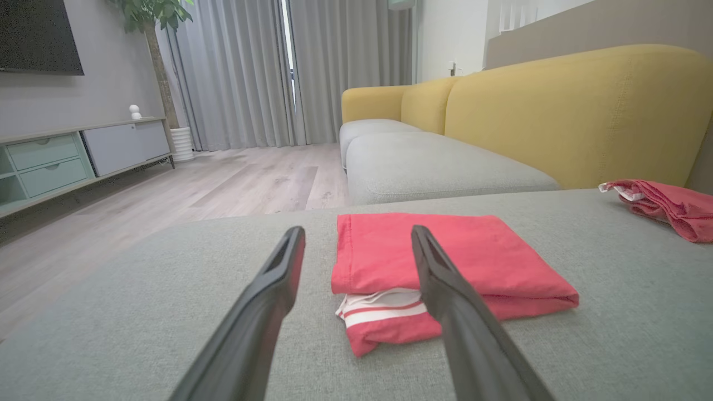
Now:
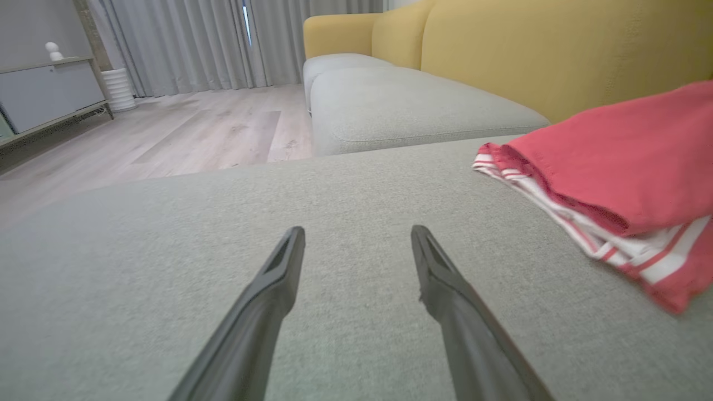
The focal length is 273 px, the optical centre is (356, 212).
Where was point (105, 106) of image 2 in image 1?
[169, 157]
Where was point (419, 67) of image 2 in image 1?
[442, 132]
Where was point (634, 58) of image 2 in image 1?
[624, 130]
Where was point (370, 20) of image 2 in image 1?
[400, 91]
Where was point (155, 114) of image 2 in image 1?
[210, 166]
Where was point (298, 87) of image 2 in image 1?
[334, 146]
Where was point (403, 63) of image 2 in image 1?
[429, 128]
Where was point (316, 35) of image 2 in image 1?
[353, 103]
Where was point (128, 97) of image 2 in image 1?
[188, 151]
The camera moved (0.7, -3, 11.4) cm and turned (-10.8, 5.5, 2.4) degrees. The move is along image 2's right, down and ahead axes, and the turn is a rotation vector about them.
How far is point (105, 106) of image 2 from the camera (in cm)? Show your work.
In image 1: (169, 157)
Lens distortion: too large to triangulate
Estimated depth ≈ 216.9 cm
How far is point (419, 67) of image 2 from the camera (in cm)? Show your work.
In image 1: (442, 132)
Lens distortion: small
Corrected for the turn = (442, 132) rotated by (10.8, -5.5, -2.4) degrees = (415, 72)
Disparity in y = 72 - 67 = 5 px, too small to triangulate
Estimated depth ≈ 150.0 cm
